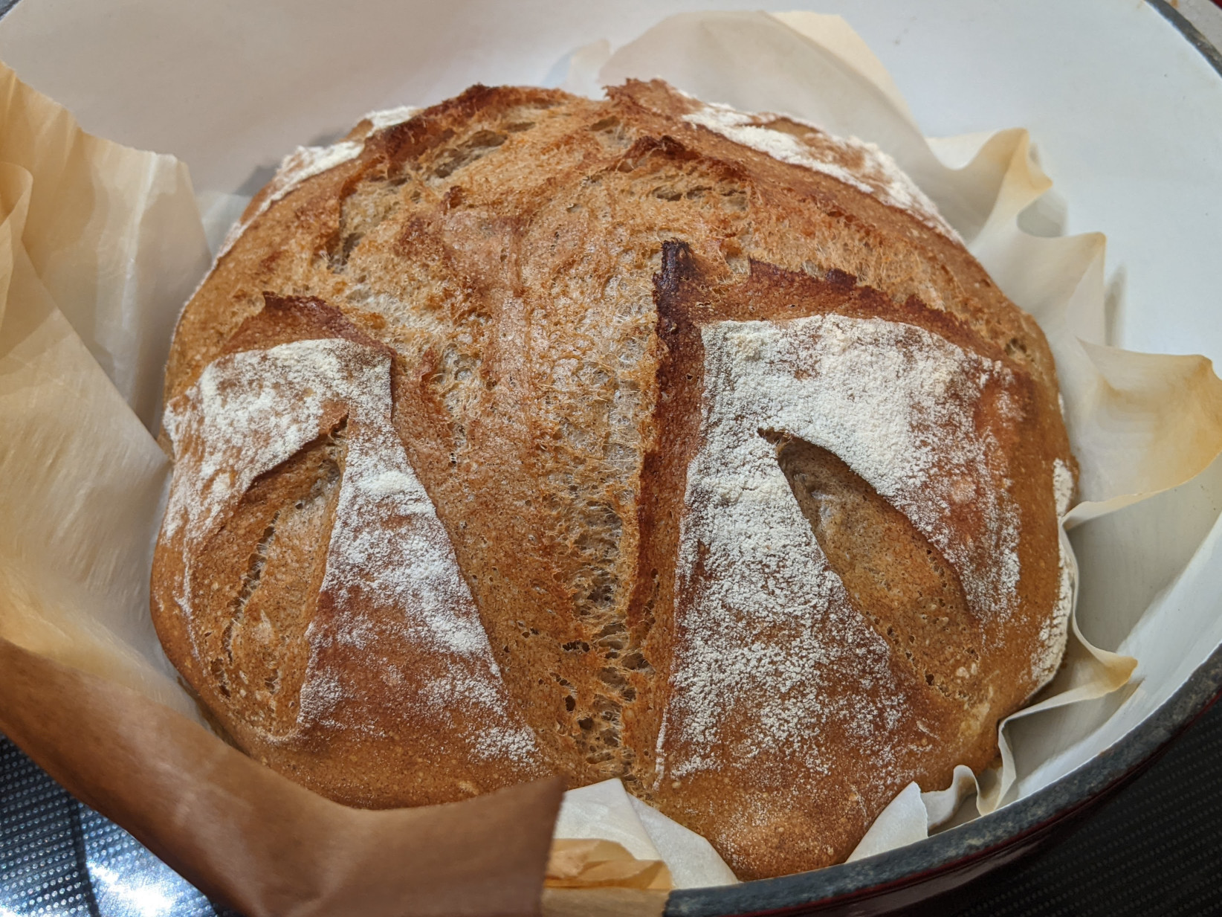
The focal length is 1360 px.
- I want to know how far point (157,256) is from the camera. Give it in centimetres. No need to be exact. Tell me briefly.
- It's 40 centimetres away.
- What distance separates the sourdough bread loaf at pixel (614,471) from the camera in centimetres? No need to be exact. Tell me briefly.
- Around 32 centimetres.
- Say which is more distant from the camera: point (748,233) or point (55,702). Tell me briefly.
- Point (748,233) is further away.
